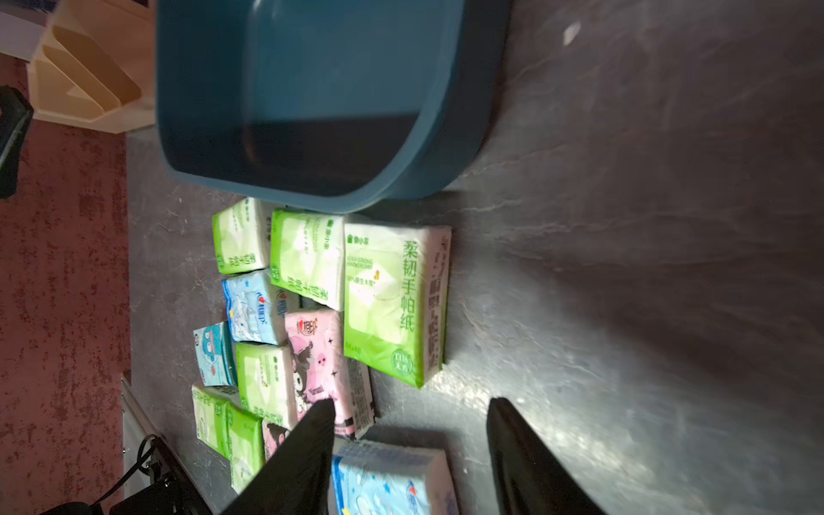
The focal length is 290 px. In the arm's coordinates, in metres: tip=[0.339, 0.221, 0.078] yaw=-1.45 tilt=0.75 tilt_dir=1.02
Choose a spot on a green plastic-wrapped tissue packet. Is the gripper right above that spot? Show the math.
Green plastic-wrapped tissue packet: at (396, 258)
Where the gripper would land: (484, 354)
Offset right in the image ≈ -0.034 m
Offset up in the image ≈ 0.045 m
Image right, in the arm's axes = (cos(yaw), sin(yaw)) = (cos(-1.45), sin(-1.45)) = (0.121, -0.993)
Image up, in the arm's axes = (-sin(yaw), cos(yaw)) = (0.993, 0.121)
Move = offset right × image right + offset up × image up = -0.034 × (0.121, -0.993) + 0.045 × (0.993, 0.121) = (0.041, 0.039) m
Target = tip + move = (0.339, 0.221) + (0.041, 0.039) = (0.380, 0.260) m
Length of the move = √(0.041² + 0.039²) = 0.057 m
Lined up (within 0.02 m)? 0.057 ≥ 0.02, so no
